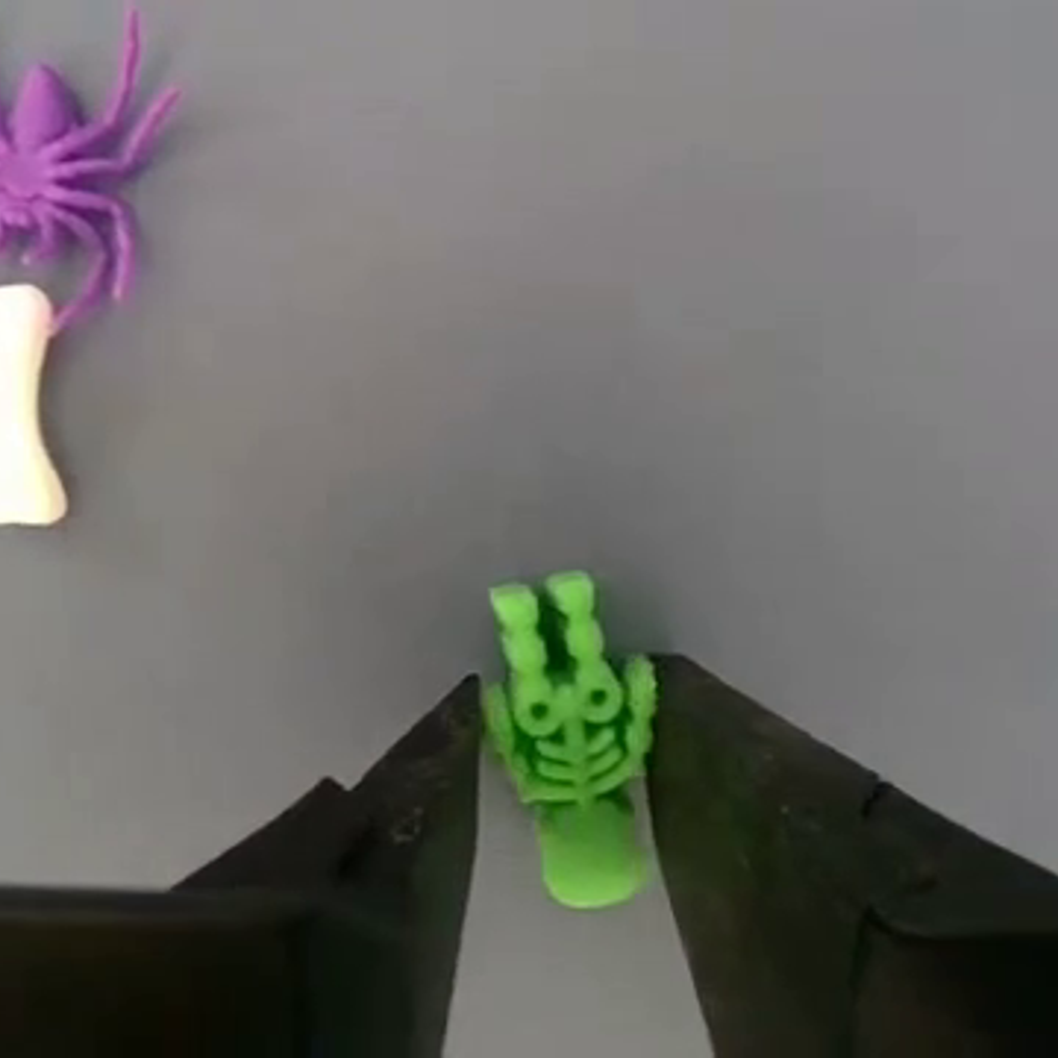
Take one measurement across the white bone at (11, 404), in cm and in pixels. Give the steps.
Actual size: about 2.5 cm
Opposite edges: (3, 287), (20, 525)
Apparent size = sqrt((20 - 3)^2 + (525 - 287)^2) = 239 px
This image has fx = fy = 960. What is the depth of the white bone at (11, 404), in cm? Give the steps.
Depth = focal length * actual size / apparent size = 960 * 2.5 / 239 = 10.0 cm
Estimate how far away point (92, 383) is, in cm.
10.3
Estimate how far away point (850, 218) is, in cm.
9.7
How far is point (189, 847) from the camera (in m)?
0.112
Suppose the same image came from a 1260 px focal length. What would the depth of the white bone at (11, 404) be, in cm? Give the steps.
Depth = focal length * actual size / apparent size = 1260 * 2.5 / 239 = 13.2 cm
